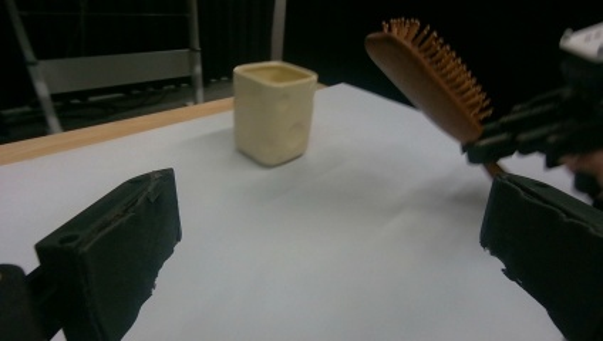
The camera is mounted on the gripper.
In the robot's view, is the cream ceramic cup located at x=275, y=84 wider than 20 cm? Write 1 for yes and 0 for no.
0
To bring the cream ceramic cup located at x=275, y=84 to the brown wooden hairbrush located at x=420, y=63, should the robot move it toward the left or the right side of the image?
Right
